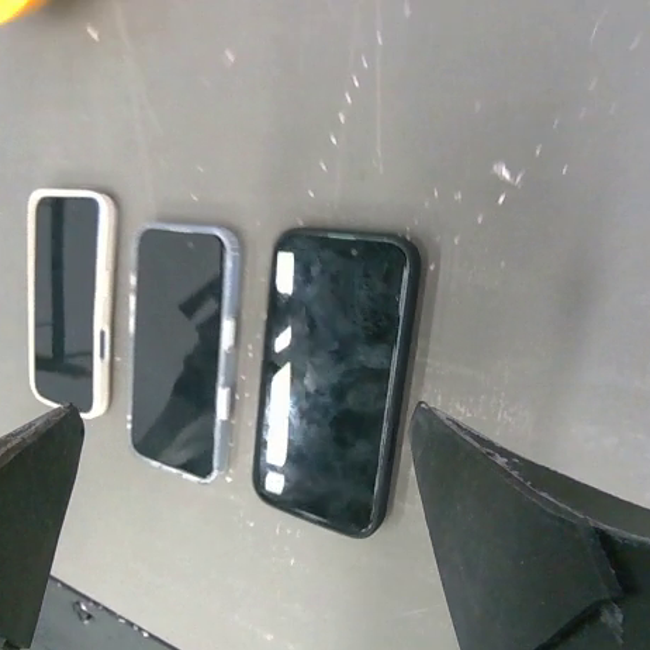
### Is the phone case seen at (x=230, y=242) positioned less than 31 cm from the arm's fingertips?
yes

